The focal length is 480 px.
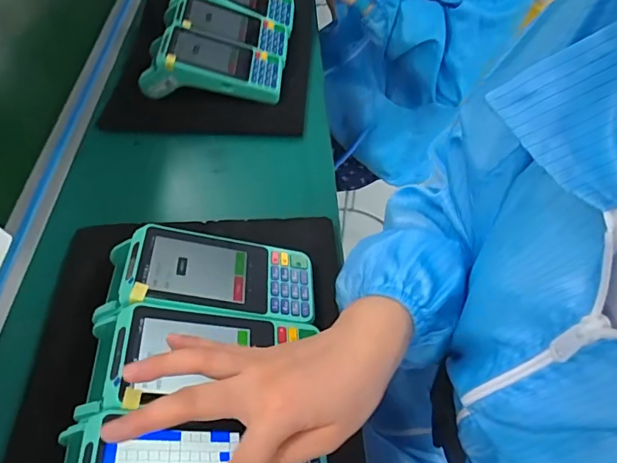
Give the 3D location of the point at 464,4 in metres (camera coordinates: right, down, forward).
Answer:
(0.213, -0.310, 0.687)

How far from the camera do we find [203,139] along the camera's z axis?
0.563 m

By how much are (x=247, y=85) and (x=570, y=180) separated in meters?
0.449

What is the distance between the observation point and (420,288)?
330mm

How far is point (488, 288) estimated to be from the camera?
11.28 inches

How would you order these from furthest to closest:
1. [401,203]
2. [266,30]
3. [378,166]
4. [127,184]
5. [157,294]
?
1. [378,166]
2. [266,30]
3. [127,184]
4. [401,203]
5. [157,294]

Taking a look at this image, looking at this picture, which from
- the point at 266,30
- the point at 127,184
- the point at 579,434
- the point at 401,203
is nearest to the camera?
the point at 579,434

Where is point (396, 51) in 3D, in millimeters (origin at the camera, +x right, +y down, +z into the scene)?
(134, -277, 763)

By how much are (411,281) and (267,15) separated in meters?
0.494

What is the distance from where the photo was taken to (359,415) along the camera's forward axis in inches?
10.75

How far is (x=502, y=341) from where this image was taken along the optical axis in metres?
0.266

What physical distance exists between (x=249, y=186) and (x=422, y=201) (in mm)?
211

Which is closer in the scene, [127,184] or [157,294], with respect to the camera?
[157,294]

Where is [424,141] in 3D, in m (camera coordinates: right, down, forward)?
(0.211, -0.163, 0.896)

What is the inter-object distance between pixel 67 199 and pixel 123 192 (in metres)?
0.056

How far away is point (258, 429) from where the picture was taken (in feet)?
0.827

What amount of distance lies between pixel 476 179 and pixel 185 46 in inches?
16.06

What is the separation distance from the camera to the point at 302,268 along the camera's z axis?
405 mm

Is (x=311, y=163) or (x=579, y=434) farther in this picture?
(x=311, y=163)

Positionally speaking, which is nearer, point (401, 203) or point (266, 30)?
point (401, 203)

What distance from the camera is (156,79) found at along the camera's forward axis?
577 mm

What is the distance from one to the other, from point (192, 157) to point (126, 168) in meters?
0.076

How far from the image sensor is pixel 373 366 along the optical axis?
286 mm
